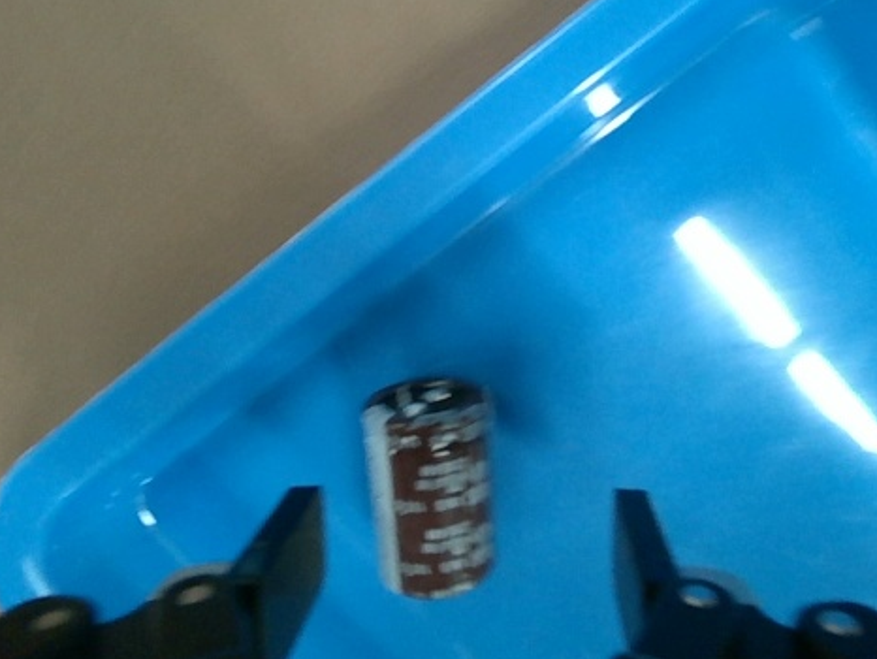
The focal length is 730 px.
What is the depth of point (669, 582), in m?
0.119
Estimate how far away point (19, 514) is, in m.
0.168
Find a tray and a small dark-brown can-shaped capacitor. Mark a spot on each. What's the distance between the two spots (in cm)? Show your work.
Tray: at (759, 245), depth ~ 18.4 cm
Small dark-brown can-shaped capacitor: at (424, 424), depth ~ 17.3 cm
Difference in the image plane ~ 9.4 cm
Depth difference = 18.4 - 17.3 = 1.1 cm
Total distance = sqrt(difference in the image plane**2 + depth difference**2) = sqrt(9.4**2 + 1.1**2) = 9.5 cm
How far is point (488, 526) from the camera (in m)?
0.186
